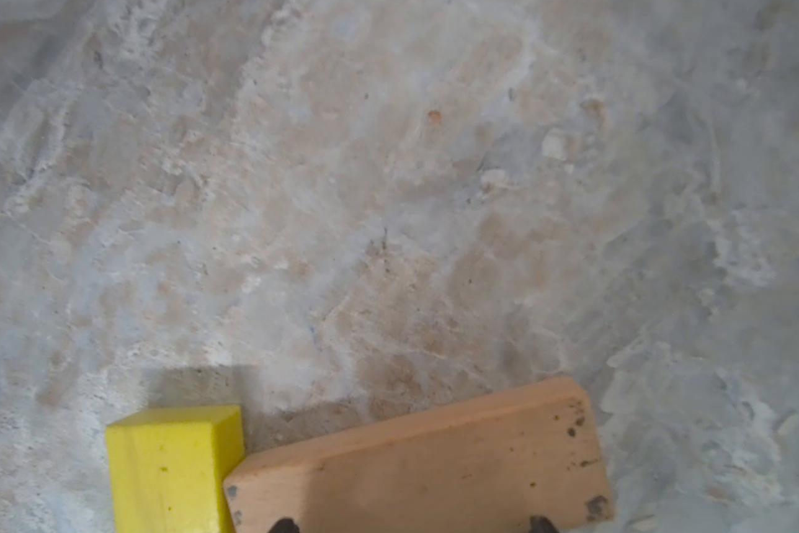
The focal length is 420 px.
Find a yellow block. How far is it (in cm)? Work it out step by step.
Position in the image: (174, 447)
Edges: (117, 532), (231, 522)
Size in pixels = √((231 − 117)² + (532 − 522)²) = 114 px
Real size ≈ 3.0 cm
Distance from the camera = focal length × real size ÷ size in pixels = 420 × 3.0 ÷ 114 = 11.1 cm
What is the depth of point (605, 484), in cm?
9.5
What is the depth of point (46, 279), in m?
0.12
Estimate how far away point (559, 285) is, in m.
0.11
